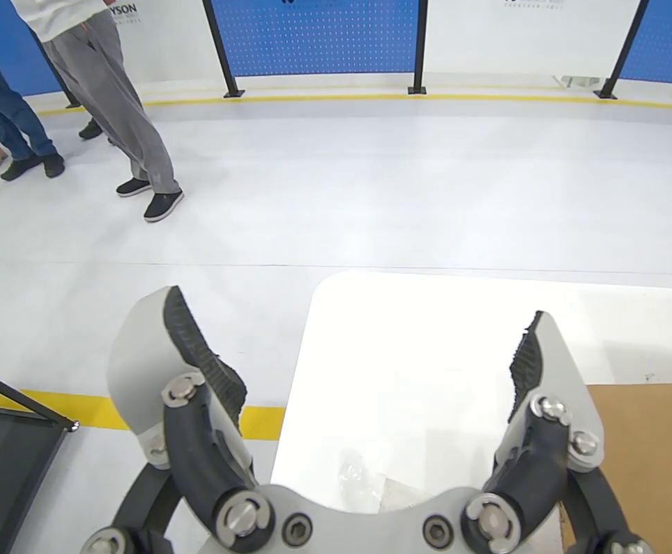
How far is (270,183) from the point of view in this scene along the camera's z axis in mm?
1827

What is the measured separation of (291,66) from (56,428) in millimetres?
2578

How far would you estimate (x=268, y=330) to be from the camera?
1209 millimetres

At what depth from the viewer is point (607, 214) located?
1502 millimetres

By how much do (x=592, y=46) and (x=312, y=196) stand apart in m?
2.312

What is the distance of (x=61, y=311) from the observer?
137.8 centimetres

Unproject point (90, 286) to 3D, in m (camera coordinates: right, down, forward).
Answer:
(-1.037, 0.041, 1.449)

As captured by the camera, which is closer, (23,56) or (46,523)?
(46,523)

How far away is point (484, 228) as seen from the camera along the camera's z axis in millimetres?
1486

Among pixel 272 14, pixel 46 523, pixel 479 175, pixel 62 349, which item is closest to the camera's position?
pixel 46 523

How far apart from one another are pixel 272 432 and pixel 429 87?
2.607 metres

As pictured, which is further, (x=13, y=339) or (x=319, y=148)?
(x=319, y=148)

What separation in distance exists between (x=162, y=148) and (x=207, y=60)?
1.396m

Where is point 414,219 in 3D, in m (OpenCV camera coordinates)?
(0.366, -0.266, 1.555)

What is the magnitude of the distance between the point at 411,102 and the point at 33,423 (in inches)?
106.29

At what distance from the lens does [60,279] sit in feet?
4.915

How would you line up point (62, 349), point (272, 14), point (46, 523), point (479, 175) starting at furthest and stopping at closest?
point (272, 14) → point (479, 175) → point (62, 349) → point (46, 523)

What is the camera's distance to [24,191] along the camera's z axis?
1.995 m

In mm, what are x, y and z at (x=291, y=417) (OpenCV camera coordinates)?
(-46, 146, 342)

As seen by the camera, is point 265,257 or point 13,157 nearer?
point 265,257

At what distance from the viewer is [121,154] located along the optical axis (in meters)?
2.177

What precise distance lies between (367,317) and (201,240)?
133.7 cm

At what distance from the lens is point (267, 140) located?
2151 mm
